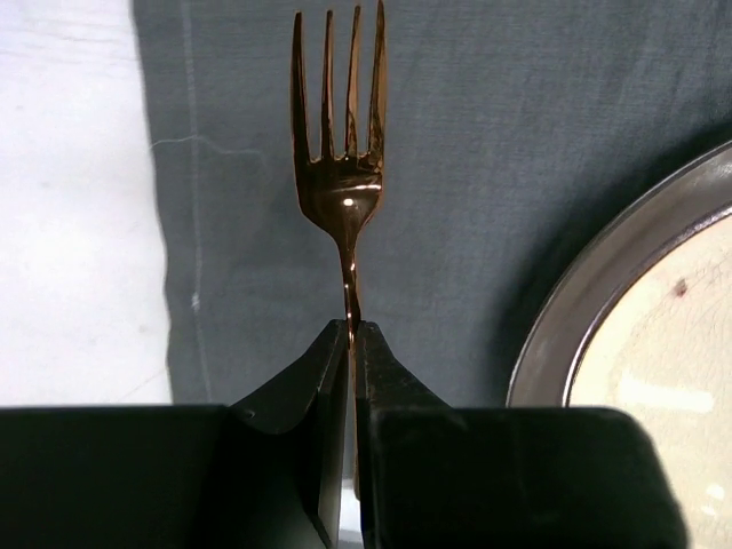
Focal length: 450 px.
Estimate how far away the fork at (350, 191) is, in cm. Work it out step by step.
Physical size ≈ 2.4 cm
Edge pixels: (297, 191), (381, 191)
Apparent size = 381 - 297 = 84 px
Distance = focal length · physical size / apparent size = 450 · 2.4 / 84 = 12.9 cm
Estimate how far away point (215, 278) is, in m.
0.19
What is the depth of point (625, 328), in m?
0.16
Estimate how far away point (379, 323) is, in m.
0.18
